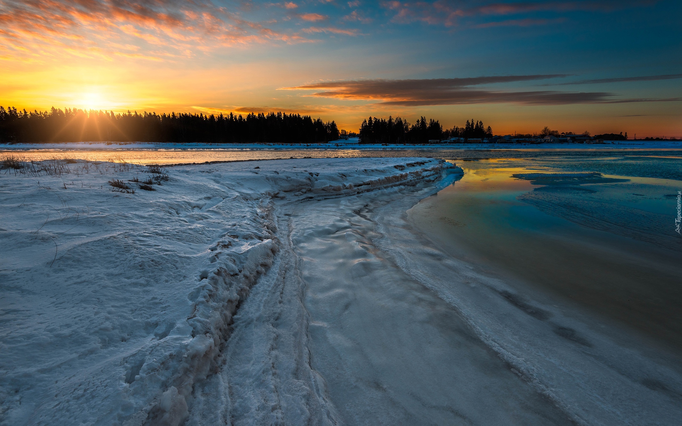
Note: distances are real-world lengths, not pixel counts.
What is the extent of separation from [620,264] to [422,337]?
481 cm

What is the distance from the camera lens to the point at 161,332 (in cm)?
258

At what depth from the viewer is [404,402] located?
2.40 metres

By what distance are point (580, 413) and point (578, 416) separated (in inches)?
1.5

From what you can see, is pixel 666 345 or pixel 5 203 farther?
pixel 5 203

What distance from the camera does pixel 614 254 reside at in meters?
5.57

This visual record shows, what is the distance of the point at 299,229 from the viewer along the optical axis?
697 cm

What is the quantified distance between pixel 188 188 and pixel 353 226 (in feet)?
16.7

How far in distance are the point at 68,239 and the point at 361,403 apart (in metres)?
4.28

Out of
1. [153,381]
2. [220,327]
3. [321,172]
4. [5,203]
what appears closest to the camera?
[153,381]

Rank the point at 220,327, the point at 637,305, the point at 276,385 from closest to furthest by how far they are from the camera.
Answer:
the point at 276,385, the point at 220,327, the point at 637,305

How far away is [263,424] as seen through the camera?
2.10 m

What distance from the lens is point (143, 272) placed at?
11.0 ft

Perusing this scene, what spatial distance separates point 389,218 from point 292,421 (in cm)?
679

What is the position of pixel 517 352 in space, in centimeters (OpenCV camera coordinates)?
(194, 154, 296)

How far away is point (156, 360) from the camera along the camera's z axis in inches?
86.4

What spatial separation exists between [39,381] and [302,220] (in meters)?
6.08

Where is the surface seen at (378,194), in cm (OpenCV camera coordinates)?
(166, -84, 1198)

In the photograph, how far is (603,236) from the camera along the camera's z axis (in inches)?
264

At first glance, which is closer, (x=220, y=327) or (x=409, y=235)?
(x=220, y=327)

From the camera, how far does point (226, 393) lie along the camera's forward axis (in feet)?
7.55

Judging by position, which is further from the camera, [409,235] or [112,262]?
[409,235]

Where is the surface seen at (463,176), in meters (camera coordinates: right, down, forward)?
(8.60, -2.54, 18.77)
